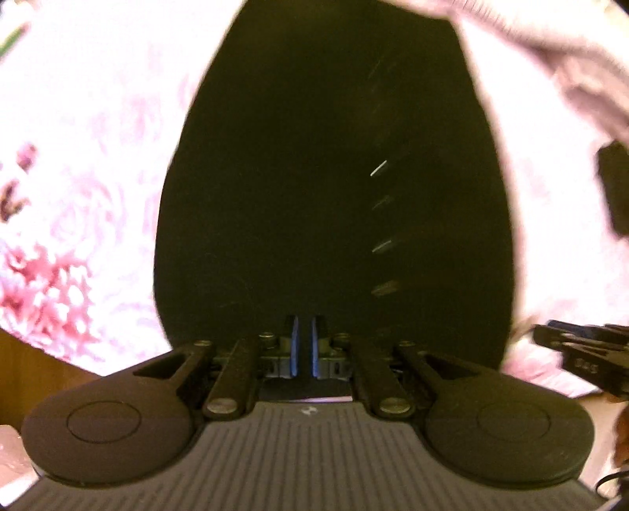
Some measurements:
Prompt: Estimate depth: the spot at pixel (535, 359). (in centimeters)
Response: 27.7 centimeters.

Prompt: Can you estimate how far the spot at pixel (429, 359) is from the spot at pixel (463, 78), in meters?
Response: 0.480 meters.

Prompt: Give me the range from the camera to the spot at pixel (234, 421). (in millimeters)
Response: 55 millimeters.

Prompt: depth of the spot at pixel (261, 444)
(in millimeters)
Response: 49 millimeters.

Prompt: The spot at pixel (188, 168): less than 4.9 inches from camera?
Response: No.

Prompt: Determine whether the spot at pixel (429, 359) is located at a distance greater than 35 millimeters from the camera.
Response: Yes.

